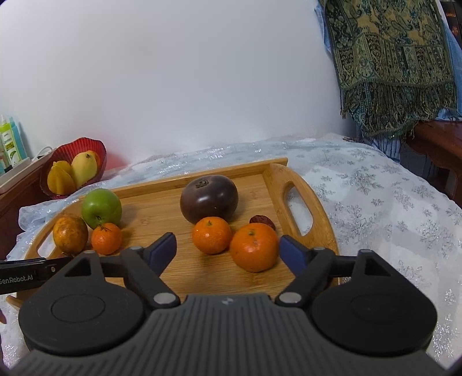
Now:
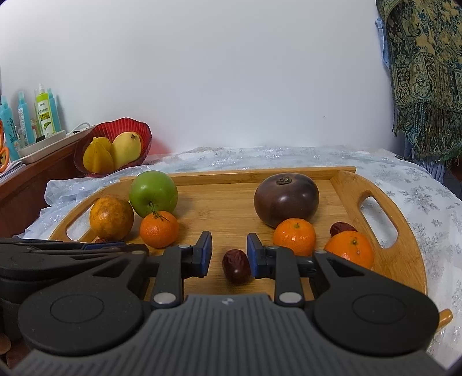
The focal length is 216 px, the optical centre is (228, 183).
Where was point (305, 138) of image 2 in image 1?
[251, 133]
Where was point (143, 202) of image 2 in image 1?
[92, 217]
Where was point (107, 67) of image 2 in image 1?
[61, 91]
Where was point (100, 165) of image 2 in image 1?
[63, 186]
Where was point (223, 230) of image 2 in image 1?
[159, 233]
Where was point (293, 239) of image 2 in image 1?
[206, 235]
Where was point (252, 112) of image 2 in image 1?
[197, 116]
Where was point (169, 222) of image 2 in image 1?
[111, 231]
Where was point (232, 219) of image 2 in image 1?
[167, 222]
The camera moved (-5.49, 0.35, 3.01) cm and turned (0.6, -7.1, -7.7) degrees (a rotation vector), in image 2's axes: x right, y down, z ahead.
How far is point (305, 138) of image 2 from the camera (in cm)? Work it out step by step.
Same point in image 1: (251, 133)
Lens distortion: too large to triangulate
Depth ~ 58.7 cm
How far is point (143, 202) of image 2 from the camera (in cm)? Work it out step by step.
Same point in image 1: (92, 217)
Lens distortion: too large to triangulate
Depth ~ 22.8 cm
